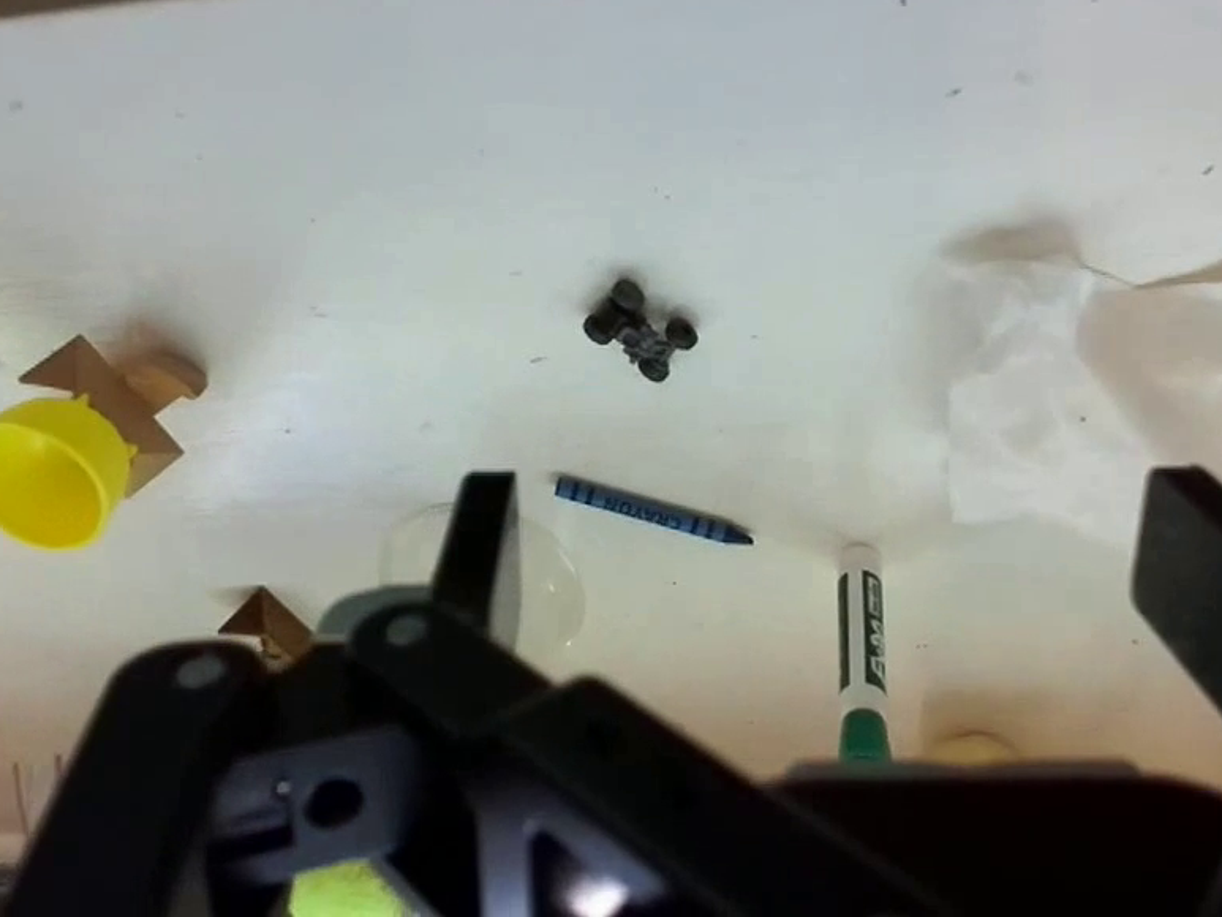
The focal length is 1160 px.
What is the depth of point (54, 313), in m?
0.492
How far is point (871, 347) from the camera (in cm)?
43.8
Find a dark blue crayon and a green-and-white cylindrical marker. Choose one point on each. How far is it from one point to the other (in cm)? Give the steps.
Dark blue crayon: at (669, 516), depth ≈ 48.6 cm
Green-and-white cylindrical marker: at (859, 603), depth ≈ 44.9 cm
Offset in the image plane ≈ 7.7 cm
Depth offset = 48.6 - 44.9 = 3.7 cm
Total distance = sqrt(offset in the image plane^2 + depth offset^2) = sqrt(7.7^2 + 3.7^2) = 8.5 cm
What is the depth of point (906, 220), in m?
0.411
